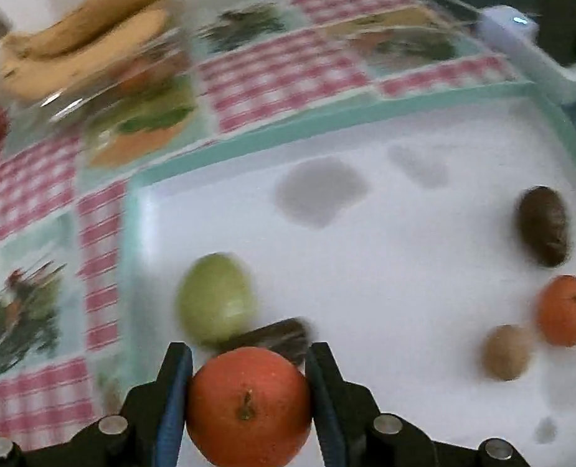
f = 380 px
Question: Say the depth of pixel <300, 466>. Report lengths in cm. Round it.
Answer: Roughly 16 cm.

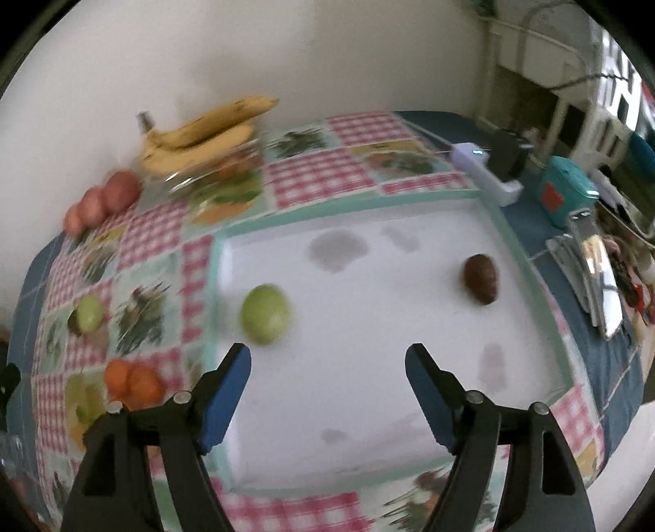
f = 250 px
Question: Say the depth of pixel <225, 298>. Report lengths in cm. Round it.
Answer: Roughly 23 cm.

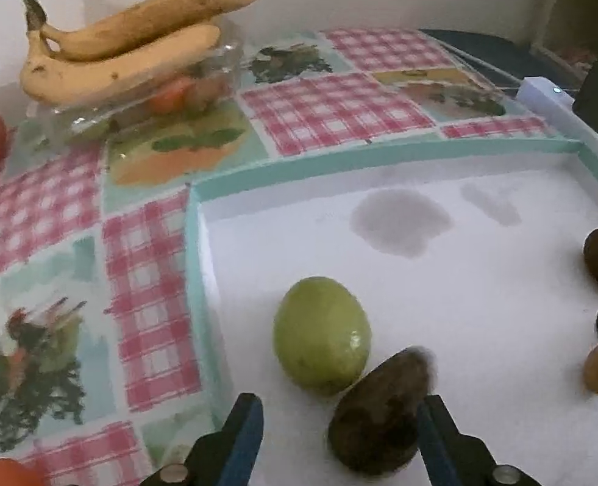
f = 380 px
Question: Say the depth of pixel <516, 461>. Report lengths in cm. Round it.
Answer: Roughly 13 cm.

